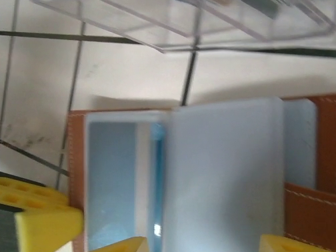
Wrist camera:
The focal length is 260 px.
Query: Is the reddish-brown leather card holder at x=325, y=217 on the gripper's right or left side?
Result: Right.
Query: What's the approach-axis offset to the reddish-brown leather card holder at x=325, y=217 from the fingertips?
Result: About 1.2 centimeters.
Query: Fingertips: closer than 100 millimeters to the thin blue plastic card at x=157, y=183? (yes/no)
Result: Yes.
